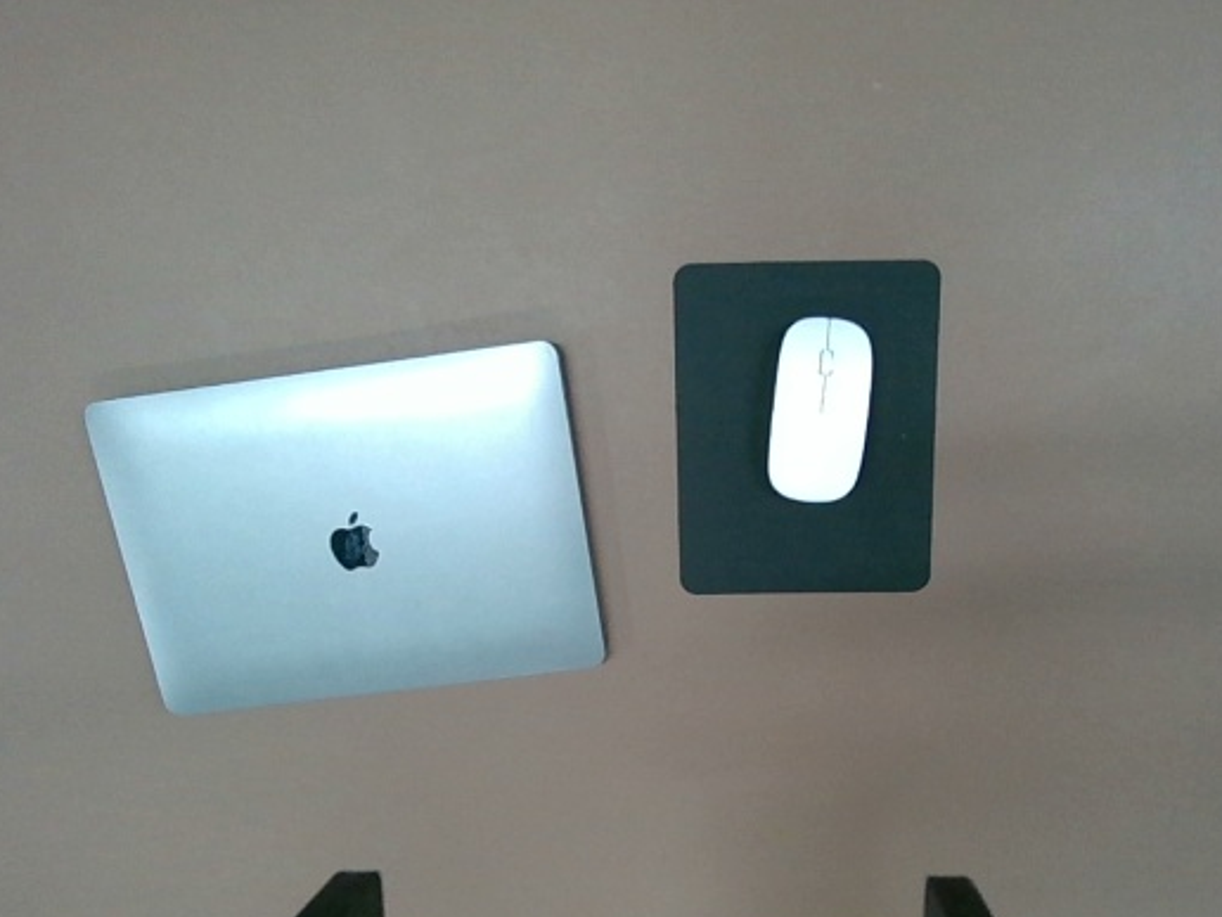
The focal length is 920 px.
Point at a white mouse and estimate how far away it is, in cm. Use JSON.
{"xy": [822, 401], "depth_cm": 55.8}
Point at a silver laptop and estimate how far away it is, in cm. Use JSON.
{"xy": [337, 531], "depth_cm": 59.1}
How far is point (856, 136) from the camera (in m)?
0.547
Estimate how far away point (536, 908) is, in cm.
66.3
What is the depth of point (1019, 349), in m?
0.574
